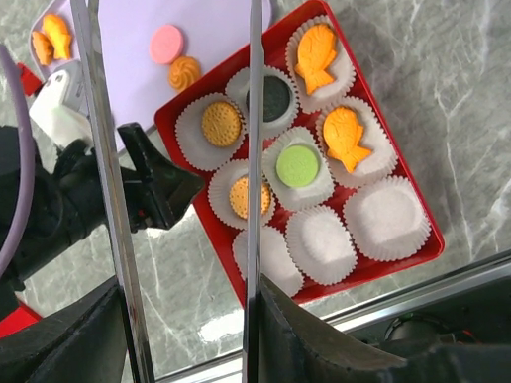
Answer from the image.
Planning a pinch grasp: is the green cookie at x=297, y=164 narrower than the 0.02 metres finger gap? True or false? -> false
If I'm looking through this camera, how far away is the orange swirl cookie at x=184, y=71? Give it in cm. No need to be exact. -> 44
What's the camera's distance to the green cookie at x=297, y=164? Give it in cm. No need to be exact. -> 41
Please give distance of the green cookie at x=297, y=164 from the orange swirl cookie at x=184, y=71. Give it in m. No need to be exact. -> 0.17
